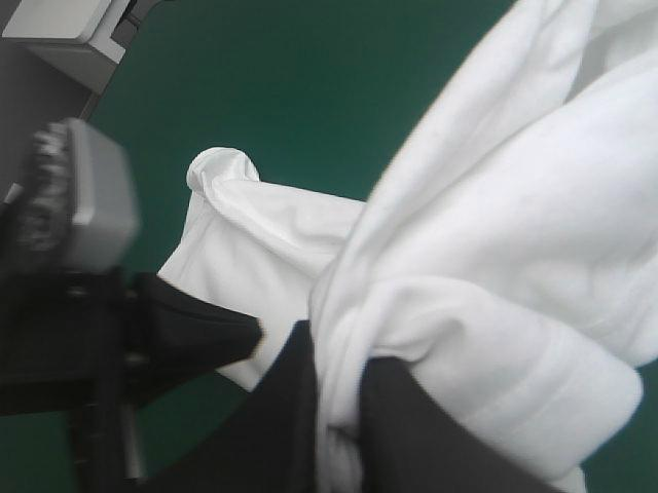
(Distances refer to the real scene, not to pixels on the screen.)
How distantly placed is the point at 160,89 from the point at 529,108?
55.2 centimetres

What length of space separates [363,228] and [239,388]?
1.025 feet

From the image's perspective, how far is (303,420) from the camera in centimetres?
7.8

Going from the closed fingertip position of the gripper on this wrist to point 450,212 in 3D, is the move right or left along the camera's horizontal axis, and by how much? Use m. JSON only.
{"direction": "right", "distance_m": 0.030}

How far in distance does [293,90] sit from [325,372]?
42.3 centimetres

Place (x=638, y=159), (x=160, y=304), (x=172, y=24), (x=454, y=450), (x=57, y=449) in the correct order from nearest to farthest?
(x=454, y=450) → (x=638, y=159) → (x=160, y=304) → (x=57, y=449) → (x=172, y=24)

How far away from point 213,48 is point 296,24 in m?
0.12

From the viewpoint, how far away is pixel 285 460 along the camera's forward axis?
0.07 m

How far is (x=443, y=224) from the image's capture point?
0.417ft

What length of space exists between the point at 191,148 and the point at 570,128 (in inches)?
18.08

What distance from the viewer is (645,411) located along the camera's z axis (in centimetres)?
25.4

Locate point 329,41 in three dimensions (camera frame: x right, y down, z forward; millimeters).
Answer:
(1, -174, 490)

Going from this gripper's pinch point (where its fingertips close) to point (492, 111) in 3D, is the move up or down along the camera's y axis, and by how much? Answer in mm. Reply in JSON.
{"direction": "up", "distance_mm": 62}

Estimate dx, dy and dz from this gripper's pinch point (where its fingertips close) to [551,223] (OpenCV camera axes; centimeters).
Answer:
(5.6, -3.2, 0.9)

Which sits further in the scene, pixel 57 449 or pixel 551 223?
pixel 57 449

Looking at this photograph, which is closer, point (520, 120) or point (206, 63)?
point (520, 120)

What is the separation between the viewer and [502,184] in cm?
13.1

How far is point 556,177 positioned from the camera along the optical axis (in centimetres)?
13.0

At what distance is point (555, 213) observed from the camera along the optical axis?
0.428ft

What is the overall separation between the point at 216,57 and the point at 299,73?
0.450ft

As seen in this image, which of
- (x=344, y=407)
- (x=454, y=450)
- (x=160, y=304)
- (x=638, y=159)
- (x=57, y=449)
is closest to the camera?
(x=454, y=450)

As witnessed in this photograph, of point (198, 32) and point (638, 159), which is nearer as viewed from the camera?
point (638, 159)

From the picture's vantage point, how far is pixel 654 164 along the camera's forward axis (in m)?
0.13

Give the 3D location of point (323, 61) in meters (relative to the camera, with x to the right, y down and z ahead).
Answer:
(-0.005, -0.154, 0.485)

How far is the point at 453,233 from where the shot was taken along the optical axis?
0.417ft

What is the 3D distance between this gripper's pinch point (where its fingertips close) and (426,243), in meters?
0.04

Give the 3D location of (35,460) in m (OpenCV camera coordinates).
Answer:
(-0.279, 0.227, 0.488)
